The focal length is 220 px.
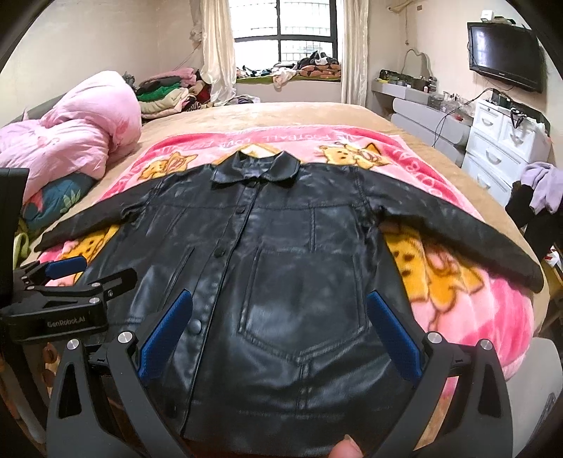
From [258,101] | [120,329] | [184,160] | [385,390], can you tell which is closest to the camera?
[385,390]

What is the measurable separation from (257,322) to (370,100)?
311.6 cm

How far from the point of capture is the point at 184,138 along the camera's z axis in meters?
0.769

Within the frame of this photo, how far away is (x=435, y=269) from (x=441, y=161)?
1.862 feet

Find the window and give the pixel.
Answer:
(285, 35)

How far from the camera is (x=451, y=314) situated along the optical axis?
18.6 cm

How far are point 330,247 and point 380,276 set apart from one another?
0.086 m

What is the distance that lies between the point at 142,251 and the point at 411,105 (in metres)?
2.277

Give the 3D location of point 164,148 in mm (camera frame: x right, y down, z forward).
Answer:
(-456, -328, 724)

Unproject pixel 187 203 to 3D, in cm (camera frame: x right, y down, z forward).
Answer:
(-18.4, -5.5, 39.8)

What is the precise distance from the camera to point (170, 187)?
17.07 inches

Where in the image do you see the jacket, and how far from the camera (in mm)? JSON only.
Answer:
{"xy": [281, 267], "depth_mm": 263}

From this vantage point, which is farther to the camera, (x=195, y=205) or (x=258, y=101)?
(x=258, y=101)

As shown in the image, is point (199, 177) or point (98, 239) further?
point (199, 177)

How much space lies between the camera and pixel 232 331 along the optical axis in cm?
19.4

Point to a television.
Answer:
(507,56)

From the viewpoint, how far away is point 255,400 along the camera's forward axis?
14.4 cm

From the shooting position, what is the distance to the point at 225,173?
0.457 meters

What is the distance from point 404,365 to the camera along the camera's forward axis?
0.064 m

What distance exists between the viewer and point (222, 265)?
0.866 feet
